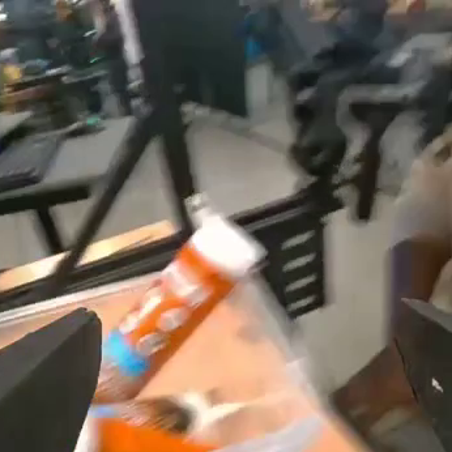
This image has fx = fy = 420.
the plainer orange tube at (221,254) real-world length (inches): 6
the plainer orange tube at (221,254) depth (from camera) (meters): 0.28
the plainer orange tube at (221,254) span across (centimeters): 4
